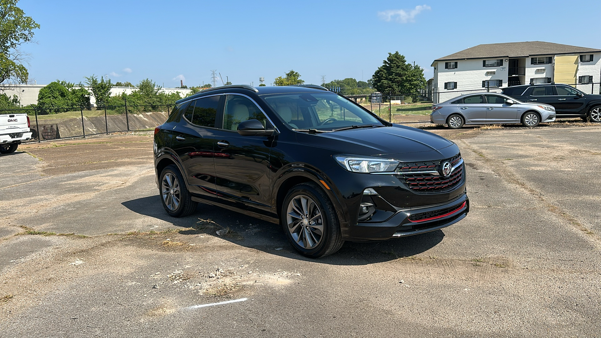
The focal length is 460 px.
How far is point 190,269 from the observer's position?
15.6 ft

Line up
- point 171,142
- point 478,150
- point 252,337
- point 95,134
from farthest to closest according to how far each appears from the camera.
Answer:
1. point 95,134
2. point 478,150
3. point 171,142
4. point 252,337

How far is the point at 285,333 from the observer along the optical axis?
3.35 metres

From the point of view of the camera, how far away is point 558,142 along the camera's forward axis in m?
13.4

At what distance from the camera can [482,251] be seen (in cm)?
498

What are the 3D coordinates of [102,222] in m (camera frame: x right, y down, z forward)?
(-2.96, 0.80, 6.94)

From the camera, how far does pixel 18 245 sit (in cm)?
586

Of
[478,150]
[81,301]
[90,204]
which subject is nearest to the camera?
[81,301]

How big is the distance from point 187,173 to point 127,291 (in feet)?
8.55

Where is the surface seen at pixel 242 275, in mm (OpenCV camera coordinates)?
(-570, 1036, 4527)

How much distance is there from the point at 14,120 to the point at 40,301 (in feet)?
51.6

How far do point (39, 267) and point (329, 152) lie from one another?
3.35 m

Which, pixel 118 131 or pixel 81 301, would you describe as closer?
pixel 81 301

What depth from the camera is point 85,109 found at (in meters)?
33.1

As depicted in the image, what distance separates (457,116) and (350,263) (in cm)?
1714

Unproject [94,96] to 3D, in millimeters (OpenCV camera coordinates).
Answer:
(-25308, -8945, 57094)

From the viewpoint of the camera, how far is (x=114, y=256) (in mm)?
5305

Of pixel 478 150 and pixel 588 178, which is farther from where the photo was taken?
pixel 478 150

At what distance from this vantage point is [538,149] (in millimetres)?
12195

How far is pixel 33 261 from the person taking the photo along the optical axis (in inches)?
205

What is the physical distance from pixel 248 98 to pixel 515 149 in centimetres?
933

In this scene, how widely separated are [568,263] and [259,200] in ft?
10.7

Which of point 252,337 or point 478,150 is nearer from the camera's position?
point 252,337
